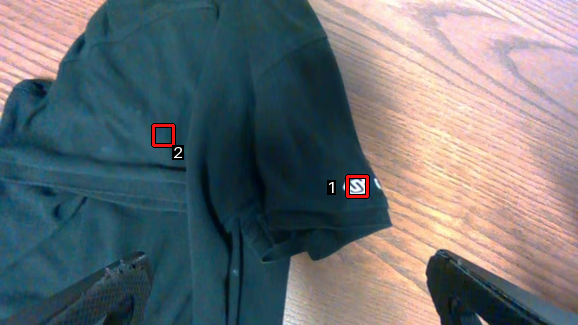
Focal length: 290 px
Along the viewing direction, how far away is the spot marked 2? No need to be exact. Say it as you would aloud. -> twenty-three centimetres
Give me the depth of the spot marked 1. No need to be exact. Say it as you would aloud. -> twenty-three centimetres
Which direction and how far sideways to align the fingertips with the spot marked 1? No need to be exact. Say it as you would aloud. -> five centimetres to the right
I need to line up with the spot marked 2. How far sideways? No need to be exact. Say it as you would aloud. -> ten centimetres to the left
